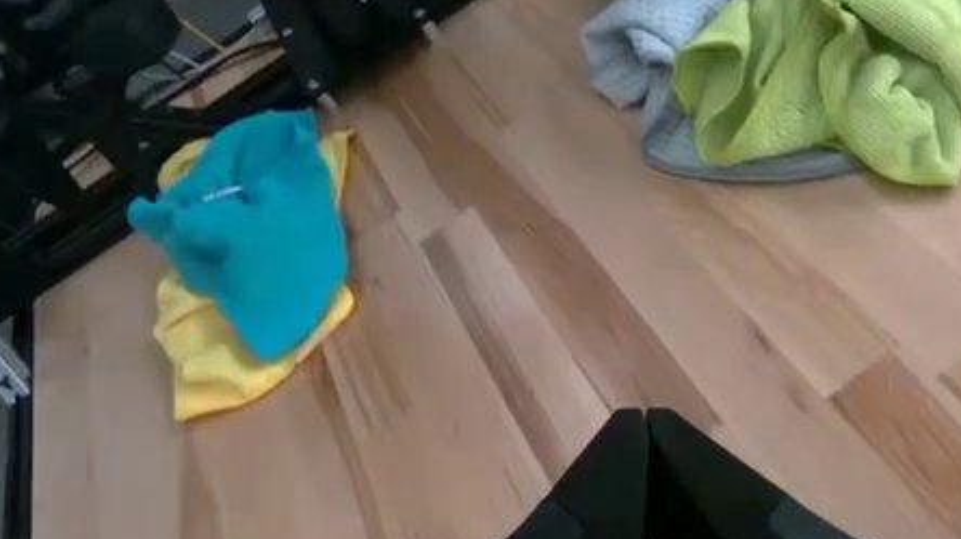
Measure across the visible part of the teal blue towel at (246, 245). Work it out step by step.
Real span: about 12.3 cm
Opposite edges: (196, 291), (327, 174)
Span in the image = sqrt((327 - 196)^2 + (291 - 174)^2) = 176 px
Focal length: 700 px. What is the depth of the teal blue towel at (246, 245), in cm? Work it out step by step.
Depth = focal length * real span / span in the image = 700 * 12.3 / 176 = 48.9 cm
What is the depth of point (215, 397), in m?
0.451
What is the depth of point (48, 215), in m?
0.606
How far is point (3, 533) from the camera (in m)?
0.463
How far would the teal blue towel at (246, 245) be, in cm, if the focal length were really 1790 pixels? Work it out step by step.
Depth = focal length * real span / span in the image = 1790 * 12.3 / 176 = 125.1 cm
